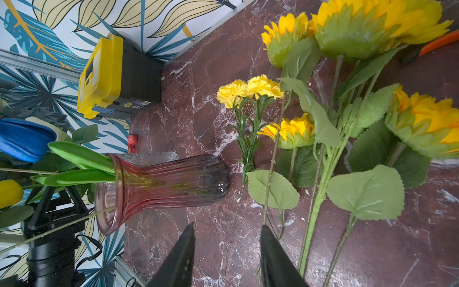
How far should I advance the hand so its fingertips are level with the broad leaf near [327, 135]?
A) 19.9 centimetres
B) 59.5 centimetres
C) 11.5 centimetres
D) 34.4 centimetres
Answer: C) 11.5 centimetres
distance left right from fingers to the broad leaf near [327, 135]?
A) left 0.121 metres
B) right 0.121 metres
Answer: B) right 0.121 metres
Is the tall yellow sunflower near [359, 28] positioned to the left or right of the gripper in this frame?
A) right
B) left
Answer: A) right
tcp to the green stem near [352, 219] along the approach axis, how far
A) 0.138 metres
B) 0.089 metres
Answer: B) 0.089 metres
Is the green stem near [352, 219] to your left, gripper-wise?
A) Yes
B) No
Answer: B) No
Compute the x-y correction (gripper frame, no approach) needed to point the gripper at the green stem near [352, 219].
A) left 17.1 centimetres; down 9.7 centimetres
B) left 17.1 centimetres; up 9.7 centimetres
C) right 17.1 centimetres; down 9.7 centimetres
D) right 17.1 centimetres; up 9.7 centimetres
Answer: C) right 17.1 centimetres; down 9.7 centimetres
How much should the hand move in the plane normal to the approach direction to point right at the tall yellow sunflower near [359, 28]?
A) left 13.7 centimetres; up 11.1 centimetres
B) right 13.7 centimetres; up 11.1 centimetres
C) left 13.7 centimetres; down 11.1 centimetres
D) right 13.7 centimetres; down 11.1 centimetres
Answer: B) right 13.7 centimetres; up 11.1 centimetres
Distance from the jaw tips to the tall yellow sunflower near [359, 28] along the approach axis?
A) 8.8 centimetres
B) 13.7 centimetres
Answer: B) 13.7 centimetres
